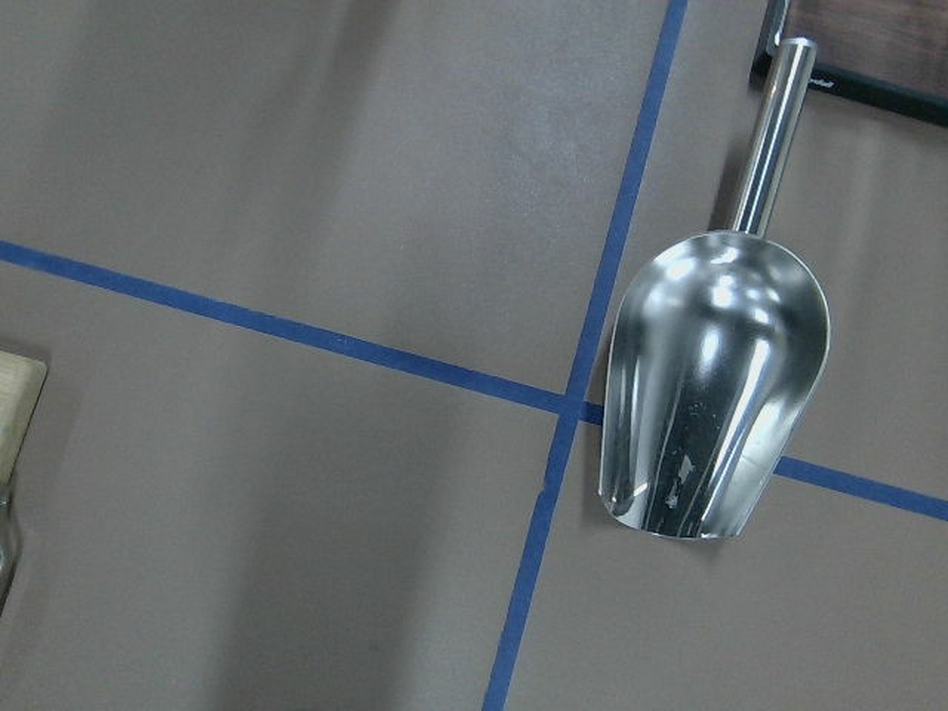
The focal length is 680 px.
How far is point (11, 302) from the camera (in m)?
0.348
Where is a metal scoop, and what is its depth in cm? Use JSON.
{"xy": [711, 385], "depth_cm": 31.2}
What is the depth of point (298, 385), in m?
0.346
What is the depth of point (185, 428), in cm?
34.2
